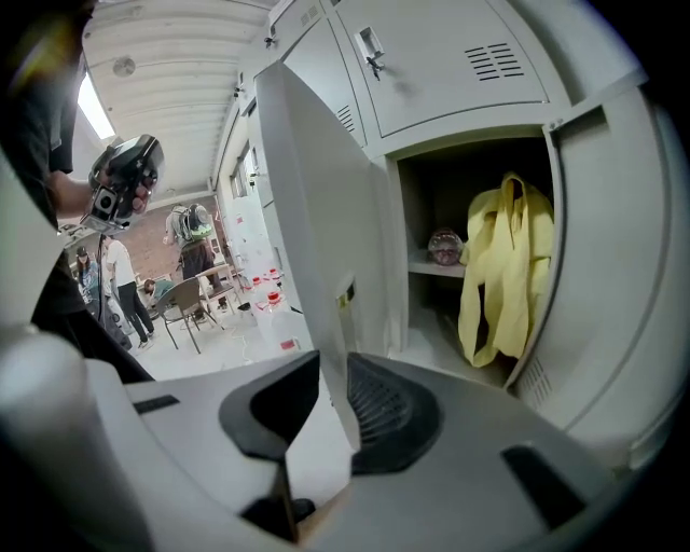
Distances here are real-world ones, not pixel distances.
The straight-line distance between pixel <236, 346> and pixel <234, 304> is 98 centimetres.
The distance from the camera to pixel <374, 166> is 26 centimetres.
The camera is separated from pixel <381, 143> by 23 centimetres.
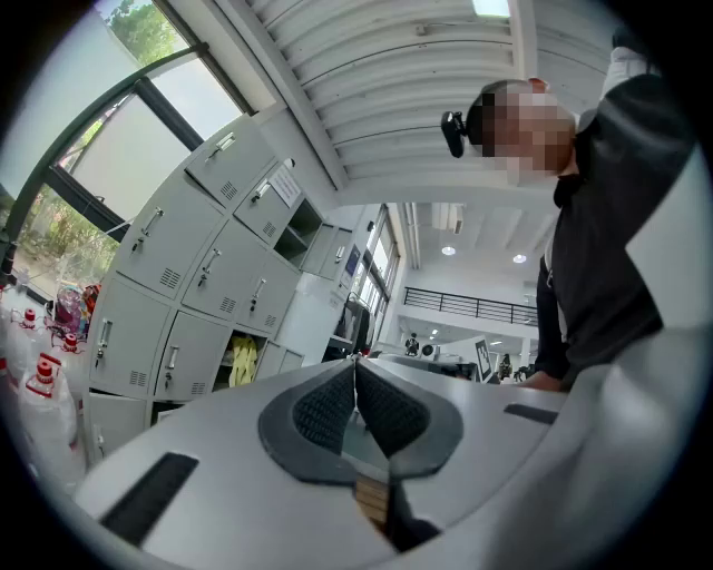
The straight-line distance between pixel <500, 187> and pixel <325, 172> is 190 centimetres.
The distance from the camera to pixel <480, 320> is 531 centimetres.
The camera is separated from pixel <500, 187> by 116 centimetres.
